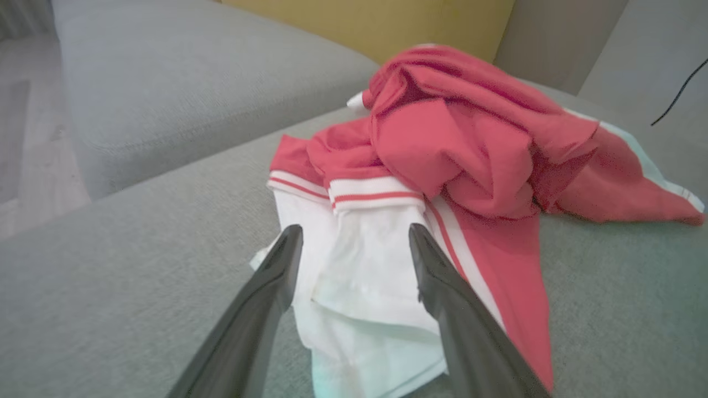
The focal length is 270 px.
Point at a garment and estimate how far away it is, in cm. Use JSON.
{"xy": [459, 143], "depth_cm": 13.5}
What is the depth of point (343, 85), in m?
0.510
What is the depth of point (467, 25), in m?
0.556
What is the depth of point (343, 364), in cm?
11.8
